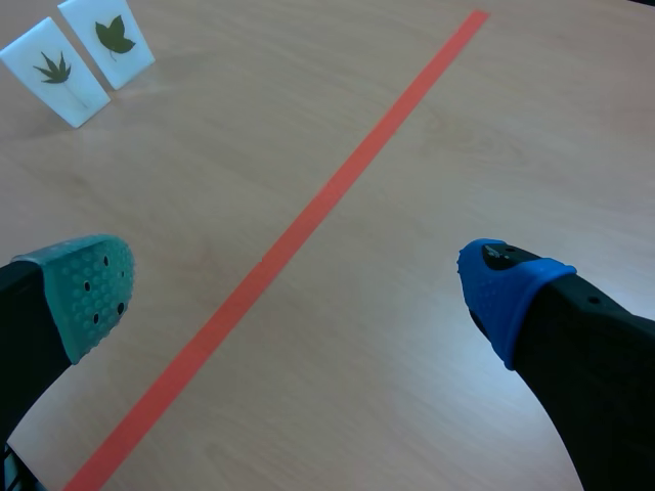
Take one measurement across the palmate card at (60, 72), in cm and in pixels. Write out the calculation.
True size: about 5.6 cm
Endpoints: (34, 93), (80, 57)
Size in the image = sqrt((80 - 34)^2 + (93 - 57)^2) = 58 px
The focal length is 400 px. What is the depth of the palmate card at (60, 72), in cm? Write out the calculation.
Depth = focal length * true size / size in the image = 400 * 5.6 / 58 = 38.6 cm
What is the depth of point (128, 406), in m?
0.28
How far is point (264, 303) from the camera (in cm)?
31.5
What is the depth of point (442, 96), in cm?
40.8
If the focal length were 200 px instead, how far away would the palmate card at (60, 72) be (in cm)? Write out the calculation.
Depth = focal length * true size / size in the image = 200 * 5.6 / 58 = 19.3 cm
